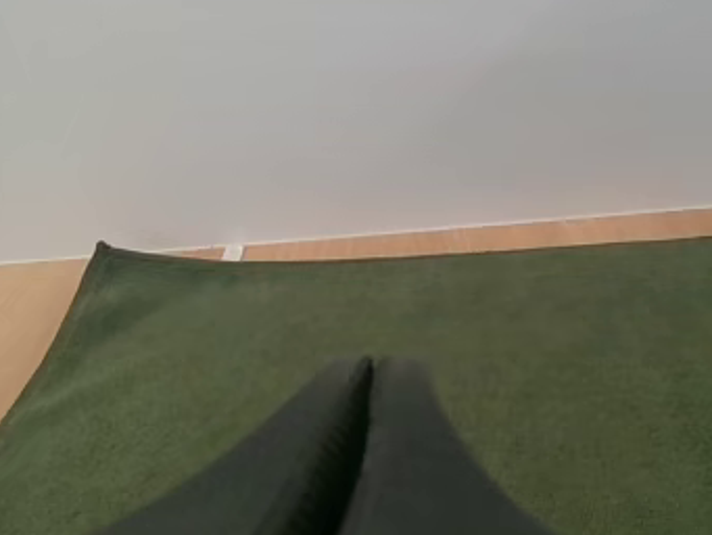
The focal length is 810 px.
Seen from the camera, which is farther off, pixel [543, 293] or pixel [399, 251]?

pixel [399, 251]

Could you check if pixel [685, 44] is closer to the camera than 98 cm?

yes

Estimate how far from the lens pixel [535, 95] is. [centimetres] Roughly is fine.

45 cm

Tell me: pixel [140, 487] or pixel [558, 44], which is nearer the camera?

pixel [140, 487]

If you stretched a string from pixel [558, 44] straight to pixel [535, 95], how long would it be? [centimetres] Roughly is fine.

3 cm

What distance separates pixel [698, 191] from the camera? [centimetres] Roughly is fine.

47 cm

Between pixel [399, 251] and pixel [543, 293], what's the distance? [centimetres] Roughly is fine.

10 cm

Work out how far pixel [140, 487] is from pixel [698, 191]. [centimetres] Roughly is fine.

34 cm

